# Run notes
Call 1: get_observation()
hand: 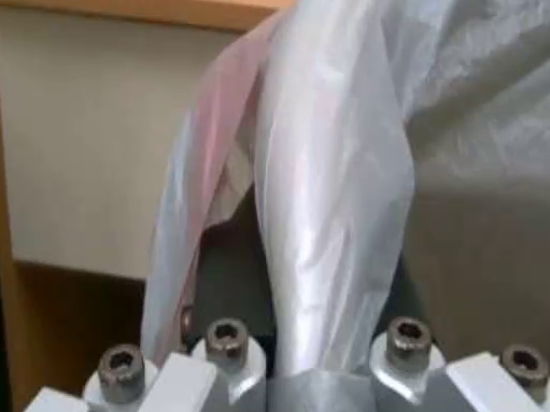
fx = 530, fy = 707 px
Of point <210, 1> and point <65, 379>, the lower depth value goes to point <210, 1>.
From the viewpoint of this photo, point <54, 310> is 49 cm away.
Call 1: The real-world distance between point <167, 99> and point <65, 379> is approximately 30 cm.
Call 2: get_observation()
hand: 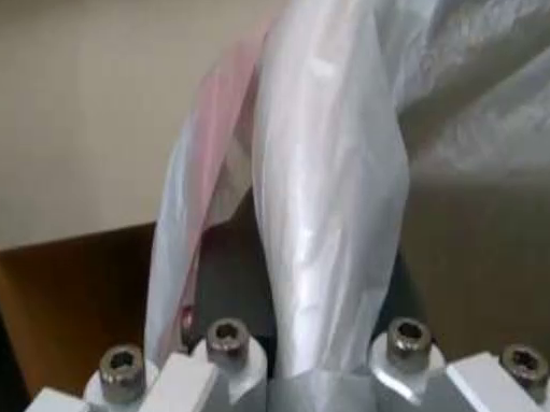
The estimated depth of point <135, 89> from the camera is 35 cm.
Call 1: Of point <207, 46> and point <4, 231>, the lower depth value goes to point <207, 46>.
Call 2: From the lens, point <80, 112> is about 36 cm away.
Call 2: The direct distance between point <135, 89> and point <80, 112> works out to 4 cm.
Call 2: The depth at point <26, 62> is 35 cm.
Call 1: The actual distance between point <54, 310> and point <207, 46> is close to 27 cm.
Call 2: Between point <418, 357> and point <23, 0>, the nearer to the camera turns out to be point <418, 357>.
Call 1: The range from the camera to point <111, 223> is 39 cm.
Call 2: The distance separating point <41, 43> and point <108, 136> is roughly 6 cm.
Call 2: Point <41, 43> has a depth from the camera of 34 cm.
